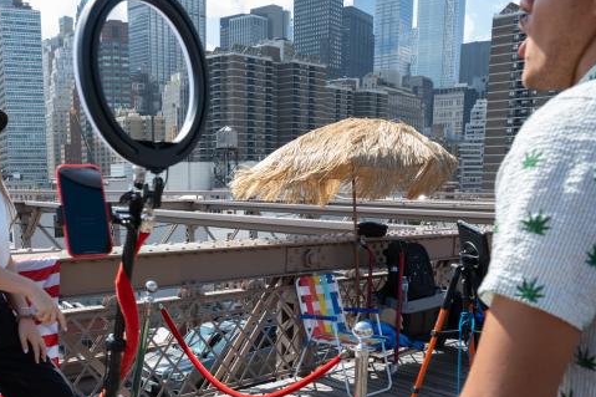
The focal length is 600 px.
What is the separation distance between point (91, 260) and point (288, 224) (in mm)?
2913

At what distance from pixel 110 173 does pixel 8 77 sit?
3668mm

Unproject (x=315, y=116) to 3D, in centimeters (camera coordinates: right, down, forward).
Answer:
(165, -906, 7014)

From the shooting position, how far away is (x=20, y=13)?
6810 millimetres

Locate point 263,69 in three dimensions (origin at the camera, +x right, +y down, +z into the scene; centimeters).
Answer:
(-388, -1312, 6379)

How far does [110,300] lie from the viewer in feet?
16.8

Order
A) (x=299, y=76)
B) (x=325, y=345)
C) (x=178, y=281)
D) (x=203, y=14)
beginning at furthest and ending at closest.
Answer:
(x=299, y=76) → (x=325, y=345) → (x=178, y=281) → (x=203, y=14)

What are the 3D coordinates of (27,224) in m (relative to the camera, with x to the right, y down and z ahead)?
(-5.38, 0.52, 11.53)

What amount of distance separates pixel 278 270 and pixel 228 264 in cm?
62

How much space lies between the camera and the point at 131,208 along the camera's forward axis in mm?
1553

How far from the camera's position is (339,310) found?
5816 millimetres

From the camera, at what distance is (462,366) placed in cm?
619

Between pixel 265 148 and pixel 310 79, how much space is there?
9.65m

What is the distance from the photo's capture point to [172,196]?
12.4m

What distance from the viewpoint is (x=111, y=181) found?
1680 millimetres

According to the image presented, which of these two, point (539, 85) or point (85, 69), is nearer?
point (539, 85)

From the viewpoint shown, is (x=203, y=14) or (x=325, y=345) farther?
(x=325, y=345)

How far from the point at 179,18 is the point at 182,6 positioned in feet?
0.10

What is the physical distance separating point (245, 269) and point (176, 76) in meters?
3.67

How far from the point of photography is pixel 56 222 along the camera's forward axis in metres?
11.1

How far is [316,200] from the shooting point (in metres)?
6.70

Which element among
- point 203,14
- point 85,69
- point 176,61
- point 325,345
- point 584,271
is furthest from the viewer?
point 325,345

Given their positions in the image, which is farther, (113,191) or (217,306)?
(217,306)
